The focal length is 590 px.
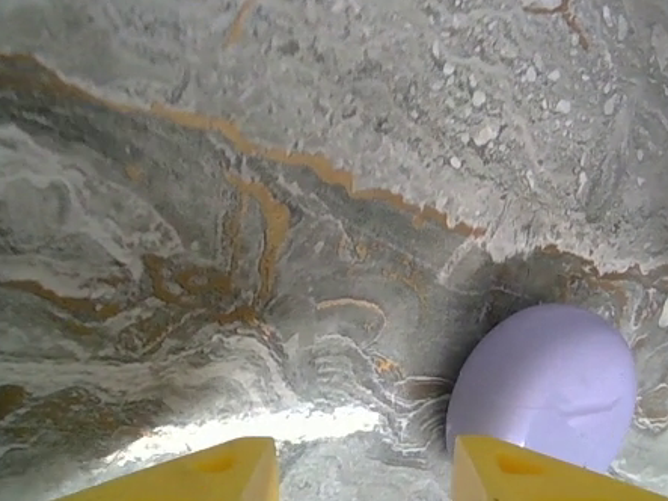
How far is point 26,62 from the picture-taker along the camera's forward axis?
0.263 ft

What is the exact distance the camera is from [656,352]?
0.558 ft

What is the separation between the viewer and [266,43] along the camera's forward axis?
9.5 centimetres

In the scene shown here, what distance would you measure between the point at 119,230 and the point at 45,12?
3.2cm

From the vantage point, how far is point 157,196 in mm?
93

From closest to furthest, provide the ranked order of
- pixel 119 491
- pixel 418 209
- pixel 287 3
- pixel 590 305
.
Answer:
pixel 119 491 → pixel 287 3 → pixel 418 209 → pixel 590 305

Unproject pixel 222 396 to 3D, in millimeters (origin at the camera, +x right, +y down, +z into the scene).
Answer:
(-20, 26, 107)

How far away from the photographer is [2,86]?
0.080 m

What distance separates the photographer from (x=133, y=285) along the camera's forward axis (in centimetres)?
9.4

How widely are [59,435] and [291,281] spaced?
4.5cm

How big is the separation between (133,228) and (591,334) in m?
0.096

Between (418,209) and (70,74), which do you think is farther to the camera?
(418,209)

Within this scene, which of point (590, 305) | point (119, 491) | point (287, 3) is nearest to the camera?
point (119, 491)

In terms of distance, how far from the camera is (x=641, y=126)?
14.2 cm

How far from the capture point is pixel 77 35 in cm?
8.2

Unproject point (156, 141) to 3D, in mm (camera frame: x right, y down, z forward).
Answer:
(-27, -17, 90)

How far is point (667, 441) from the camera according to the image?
7.32 inches

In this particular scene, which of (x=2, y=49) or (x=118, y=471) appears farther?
(x=118, y=471)

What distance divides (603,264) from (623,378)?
0.032 metres

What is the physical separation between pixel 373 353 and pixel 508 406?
0.029 metres

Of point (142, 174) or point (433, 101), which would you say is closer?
point (142, 174)

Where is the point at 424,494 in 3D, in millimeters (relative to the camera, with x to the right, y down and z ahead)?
(21, 57, 138)
